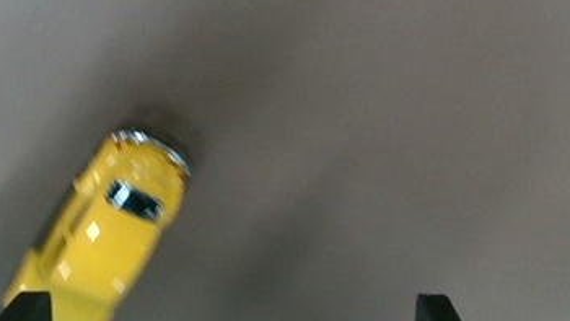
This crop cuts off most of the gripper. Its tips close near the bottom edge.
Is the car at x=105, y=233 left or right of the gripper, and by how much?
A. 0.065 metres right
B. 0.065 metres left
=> B. 0.065 metres left
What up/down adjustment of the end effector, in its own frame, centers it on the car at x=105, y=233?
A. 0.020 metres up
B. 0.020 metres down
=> B. 0.020 metres down
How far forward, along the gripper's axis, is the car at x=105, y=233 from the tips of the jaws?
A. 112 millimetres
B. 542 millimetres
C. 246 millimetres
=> A. 112 millimetres
